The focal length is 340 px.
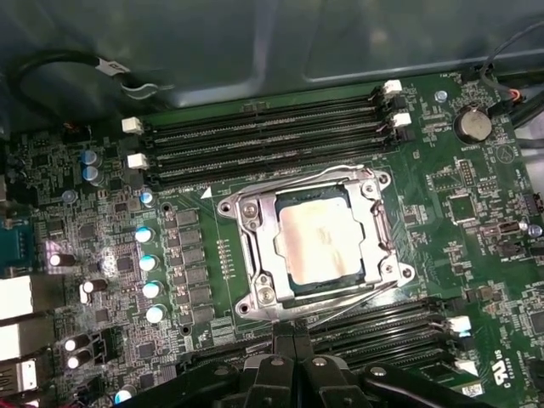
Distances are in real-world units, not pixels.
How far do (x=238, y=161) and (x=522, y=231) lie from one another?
6.98 inches

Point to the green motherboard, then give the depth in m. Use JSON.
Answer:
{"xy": [463, 200], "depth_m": 0.204}

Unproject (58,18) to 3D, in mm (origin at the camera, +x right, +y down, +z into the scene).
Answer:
(-78, -70, 123)

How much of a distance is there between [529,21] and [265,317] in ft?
0.712

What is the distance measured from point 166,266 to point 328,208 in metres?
0.093

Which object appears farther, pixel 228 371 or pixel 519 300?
pixel 519 300

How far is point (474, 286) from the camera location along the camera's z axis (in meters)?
0.195

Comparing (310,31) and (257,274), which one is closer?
(310,31)

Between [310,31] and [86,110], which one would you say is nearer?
[310,31]

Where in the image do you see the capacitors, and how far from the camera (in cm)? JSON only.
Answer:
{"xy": [146, 259], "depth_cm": 17.2}

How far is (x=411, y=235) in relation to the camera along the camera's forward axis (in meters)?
0.197

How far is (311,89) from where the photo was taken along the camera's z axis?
0.207 meters

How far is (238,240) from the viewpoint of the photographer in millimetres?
187

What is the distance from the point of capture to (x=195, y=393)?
0.302ft

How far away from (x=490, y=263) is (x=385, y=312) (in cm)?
7.3

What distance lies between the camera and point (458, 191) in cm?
20.4

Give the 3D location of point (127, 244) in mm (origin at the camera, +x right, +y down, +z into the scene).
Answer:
(-76, 20, 181)

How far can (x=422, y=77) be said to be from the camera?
0.215 metres

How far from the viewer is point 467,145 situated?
0.689 ft
